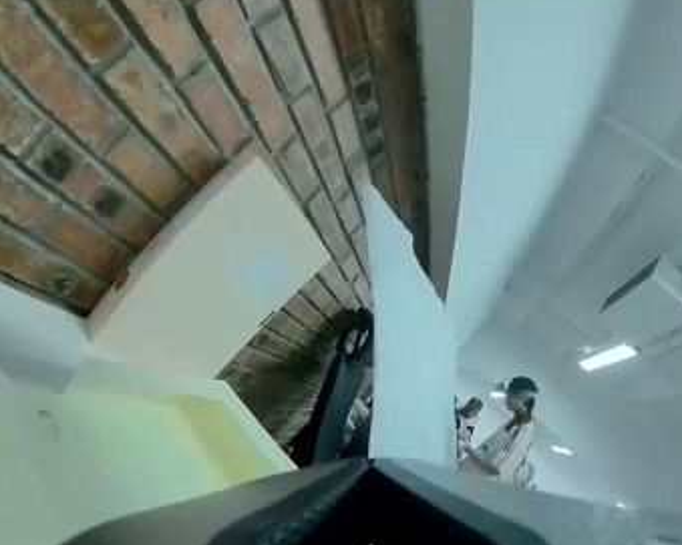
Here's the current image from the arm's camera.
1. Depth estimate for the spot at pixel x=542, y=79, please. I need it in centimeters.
That's 61.6 centimeters.
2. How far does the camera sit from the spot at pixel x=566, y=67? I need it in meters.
Approximately 0.673 meters.
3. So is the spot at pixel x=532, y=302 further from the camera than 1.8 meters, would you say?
yep
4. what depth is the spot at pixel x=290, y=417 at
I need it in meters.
That's 1.168 meters.
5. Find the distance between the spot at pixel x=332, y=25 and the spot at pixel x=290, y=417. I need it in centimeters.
About 125.4 centimeters, straight-line.
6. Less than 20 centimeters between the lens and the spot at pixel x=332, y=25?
nope
